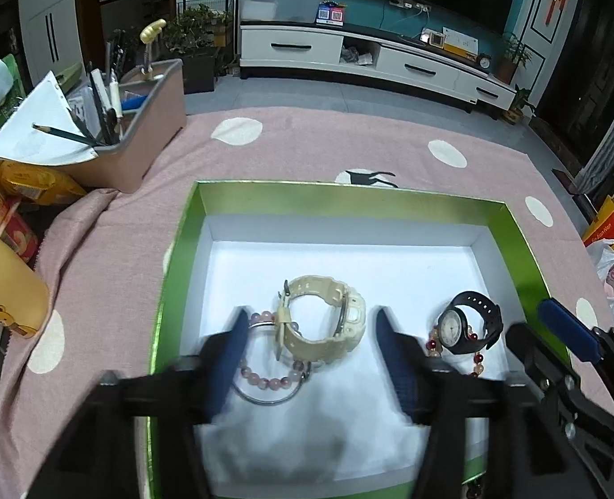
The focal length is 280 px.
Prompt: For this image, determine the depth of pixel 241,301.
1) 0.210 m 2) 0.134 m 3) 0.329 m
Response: 1)

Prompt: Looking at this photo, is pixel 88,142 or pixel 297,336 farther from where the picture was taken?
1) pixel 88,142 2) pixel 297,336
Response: 1)

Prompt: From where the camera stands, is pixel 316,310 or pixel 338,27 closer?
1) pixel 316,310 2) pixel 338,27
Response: 1)

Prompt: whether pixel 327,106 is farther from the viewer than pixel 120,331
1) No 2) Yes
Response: 2)

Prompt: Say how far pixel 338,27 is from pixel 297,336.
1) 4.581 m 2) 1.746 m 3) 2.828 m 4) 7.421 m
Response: 2)

